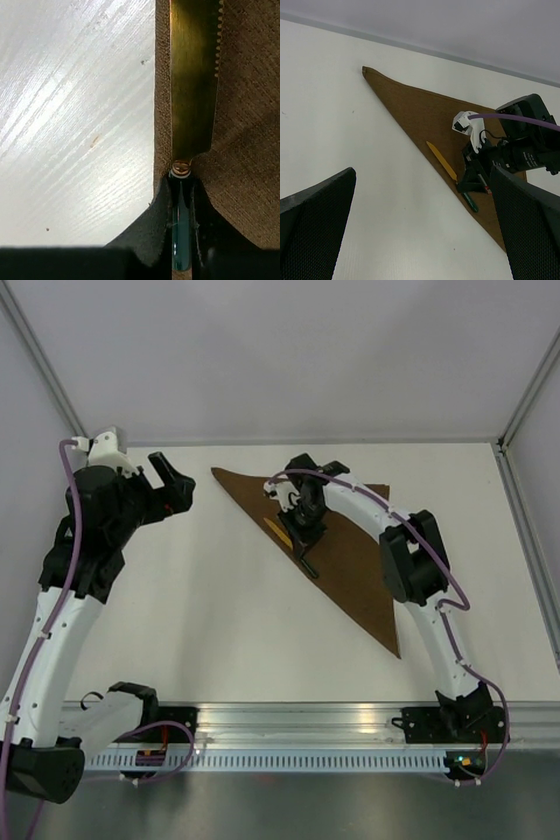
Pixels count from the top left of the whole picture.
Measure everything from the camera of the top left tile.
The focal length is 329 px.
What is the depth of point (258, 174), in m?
0.145
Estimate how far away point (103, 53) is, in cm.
13.7
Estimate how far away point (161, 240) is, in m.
0.072
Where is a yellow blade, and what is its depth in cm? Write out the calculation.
Location: (196, 47)
Edges: (170, 41), (219, 42)
Size in pixels = sqrt((219 - 170)^2 + (42 - 41)^2) = 49 px
Actual size ≈ 1.7 cm
Distance from the camera = focal length * actual size / size in pixels = 329 * 1.7 / 49 = 11.4 cm
